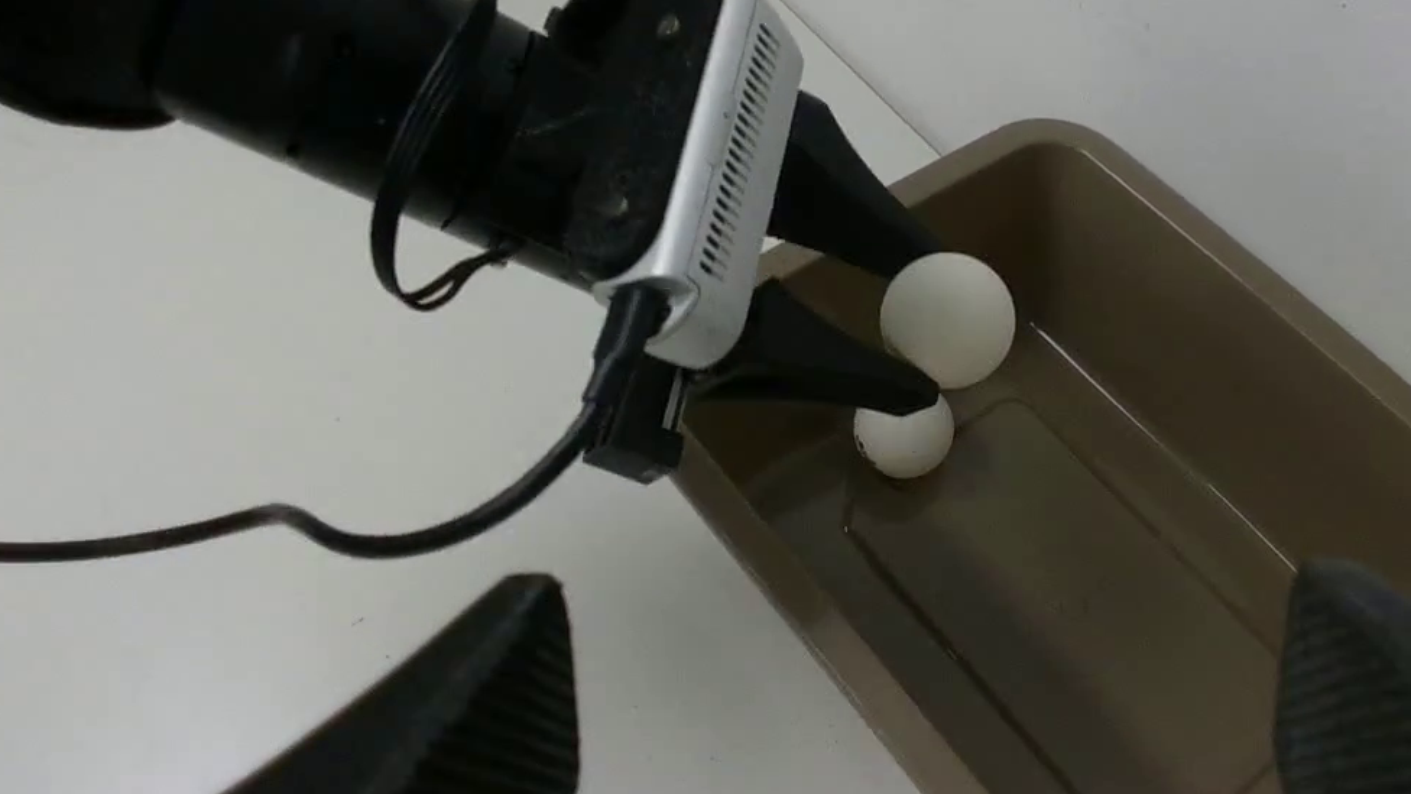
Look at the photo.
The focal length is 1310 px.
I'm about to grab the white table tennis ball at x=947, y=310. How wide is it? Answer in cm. 4.0 cm
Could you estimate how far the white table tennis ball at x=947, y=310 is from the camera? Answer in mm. 384 mm
